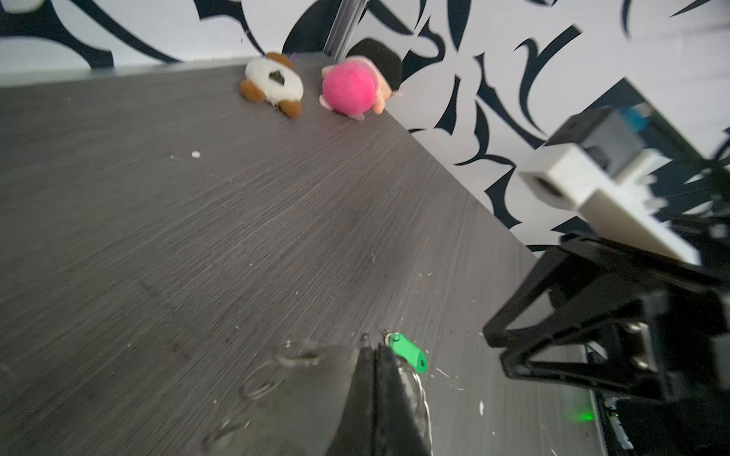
Operator: the camera and the spot at (596,120) more than 30 centimetres apart? True or false?
Robot: False.
Operator: the camera and the spot at (499,146) more than 100 centimetres apart? True or false?
Robot: False.
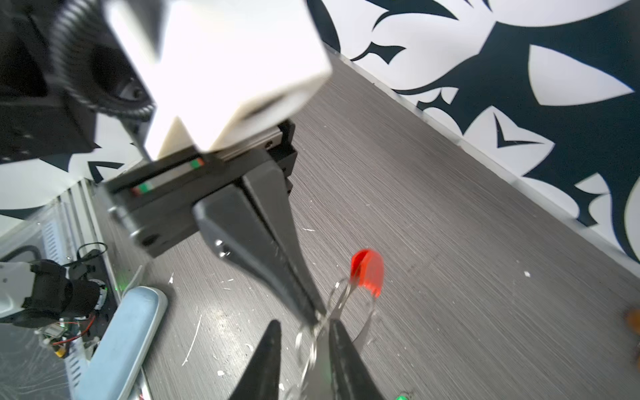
Operator: the camera and the spot at (186,377) more than 75 centimetres apart? True or false?
Robot: False.
Operator: the camera and the spot at (230,351) more than 80 centimetres apart? True or false?
Robot: False.
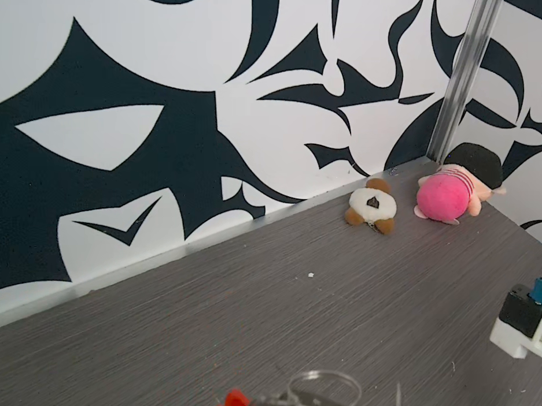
Operator: the camera and the spot at (56,63) more than 100 centimetres apart? True or false?
Robot: False.
Operator: the camera and the spot at (317,323) more than 22 centimetres apart? True or false?
Robot: True.
